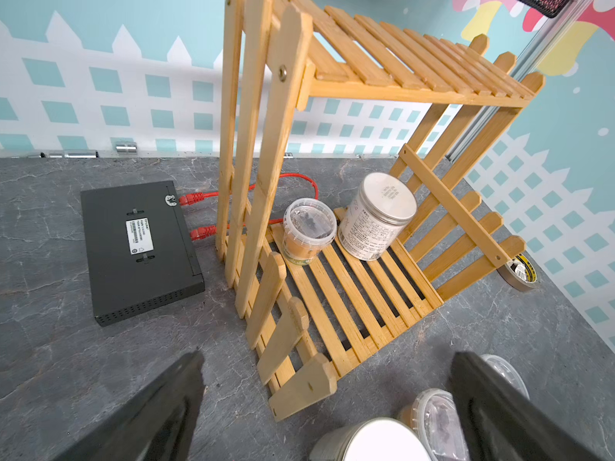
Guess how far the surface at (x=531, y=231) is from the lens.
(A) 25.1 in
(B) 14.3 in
A
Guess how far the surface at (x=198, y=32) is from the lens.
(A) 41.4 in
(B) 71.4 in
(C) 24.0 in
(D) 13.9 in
D
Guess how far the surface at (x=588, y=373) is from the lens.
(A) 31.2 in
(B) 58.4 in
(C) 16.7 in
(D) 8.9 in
C
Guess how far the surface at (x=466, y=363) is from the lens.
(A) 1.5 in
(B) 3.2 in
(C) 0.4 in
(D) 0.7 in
B
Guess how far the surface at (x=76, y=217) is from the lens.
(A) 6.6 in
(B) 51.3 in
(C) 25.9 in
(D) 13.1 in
D
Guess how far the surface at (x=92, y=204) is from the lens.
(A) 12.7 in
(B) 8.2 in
A
